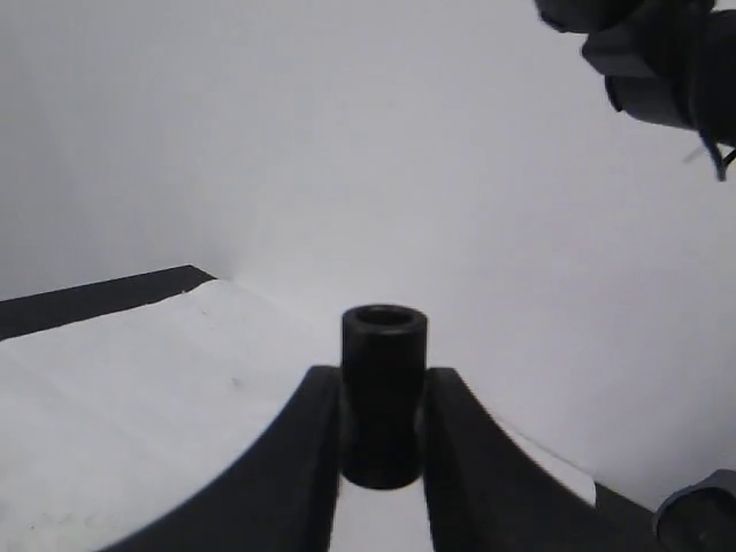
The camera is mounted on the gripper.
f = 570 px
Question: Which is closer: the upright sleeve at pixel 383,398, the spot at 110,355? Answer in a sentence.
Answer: The upright sleeve at pixel 383,398 is closer to the camera.

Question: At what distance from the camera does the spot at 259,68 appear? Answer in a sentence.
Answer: The depth is 80.2 cm.

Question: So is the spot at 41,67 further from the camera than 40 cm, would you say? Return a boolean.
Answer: true

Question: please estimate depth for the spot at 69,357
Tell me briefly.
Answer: Maybe 58.3 cm.

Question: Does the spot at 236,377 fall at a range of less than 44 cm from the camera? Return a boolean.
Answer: false

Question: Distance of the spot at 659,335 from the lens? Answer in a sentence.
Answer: I'd estimate 62.8 cm.

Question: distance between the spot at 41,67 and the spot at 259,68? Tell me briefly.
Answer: Around 44.7 cm, point to point.

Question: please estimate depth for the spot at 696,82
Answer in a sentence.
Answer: It's 24.6 cm away.

